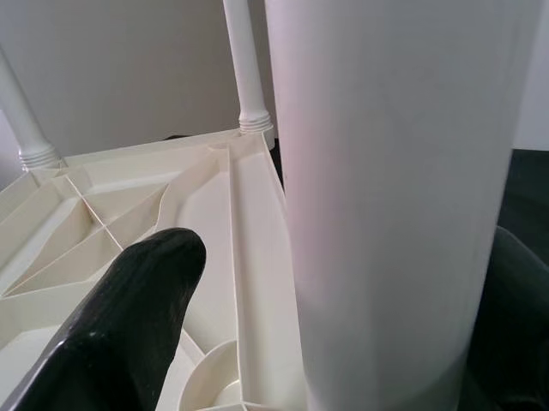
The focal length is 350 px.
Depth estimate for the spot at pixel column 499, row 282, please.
2.5 inches

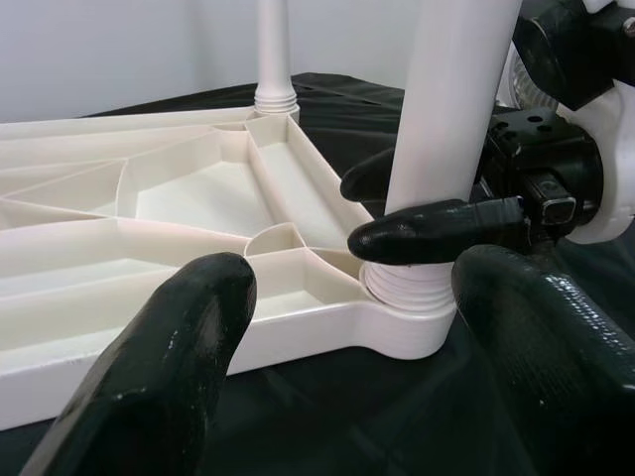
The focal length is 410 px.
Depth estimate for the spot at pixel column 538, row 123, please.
6.6 inches

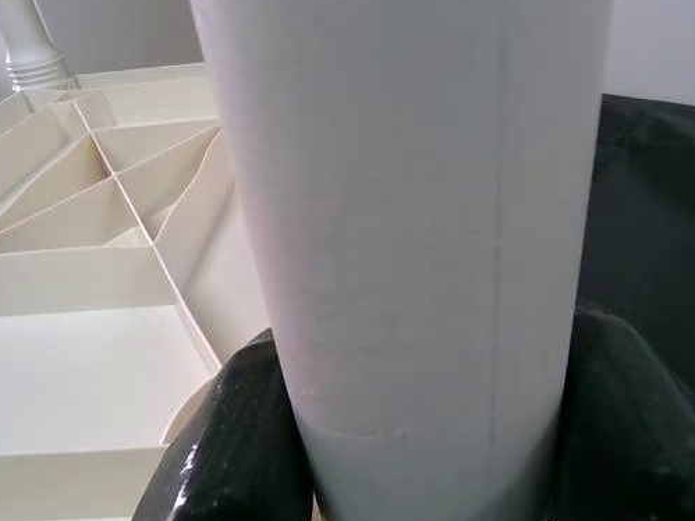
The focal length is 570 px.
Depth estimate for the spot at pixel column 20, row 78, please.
19.7 inches

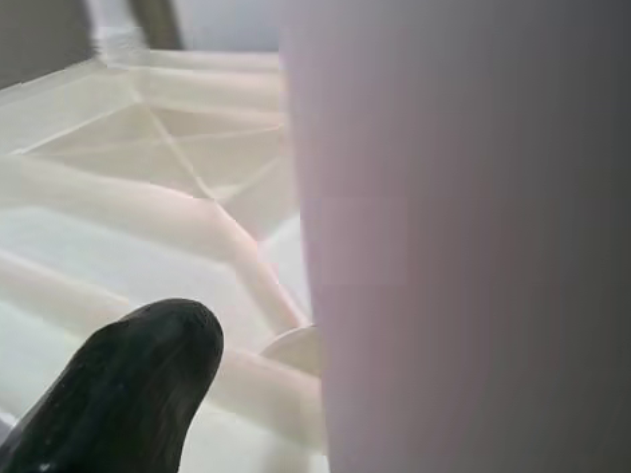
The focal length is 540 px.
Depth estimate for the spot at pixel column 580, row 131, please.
1.7 inches

